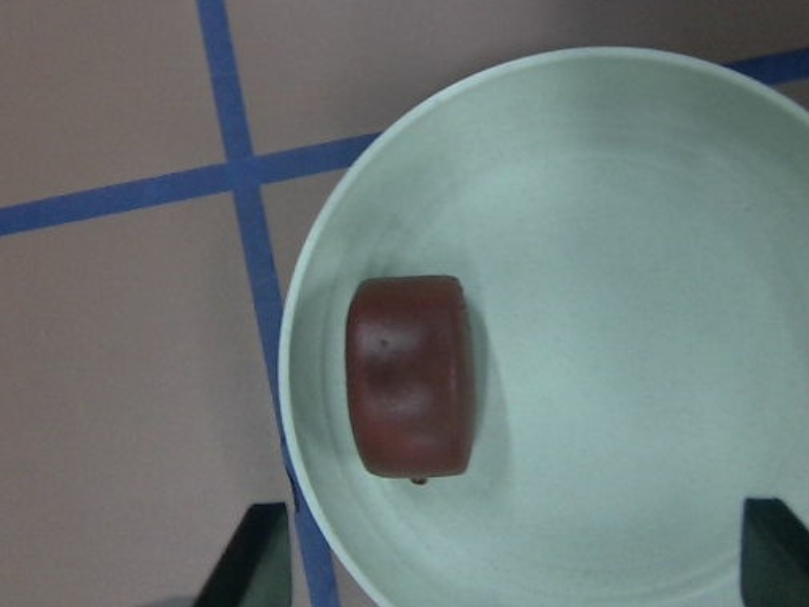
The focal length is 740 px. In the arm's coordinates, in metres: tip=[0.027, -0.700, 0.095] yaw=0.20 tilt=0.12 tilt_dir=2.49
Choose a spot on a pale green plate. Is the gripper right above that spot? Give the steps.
Pale green plate: pixel (699, 293)
Where the gripper would land: (510, 419)
Gap right in the picture ≈ 0.061 m
Gap up in the picture ≈ 0.042 m
Picture right, in the arm's axes = (cos(yaw), sin(yaw)) = (cos(0.20), sin(0.20)) = (0.980, 0.199)
Picture up, in the arm's axes = (-sin(yaw), cos(yaw)) = (-0.199, 0.980)
Move = gap right · picture right + gap up · picture up = 0.061 · (0.980, 0.199) + 0.042 · (-0.199, 0.980) = (0.051, 0.053) m
Goal = tip + move = (0.027, -0.700) + (0.051, 0.053) = (0.078, -0.647) m
Length of the move = √(0.051² + 0.053²) = 0.074 m
Lined up (within 0.02 m)? 0.074 ≥ 0.02, so no
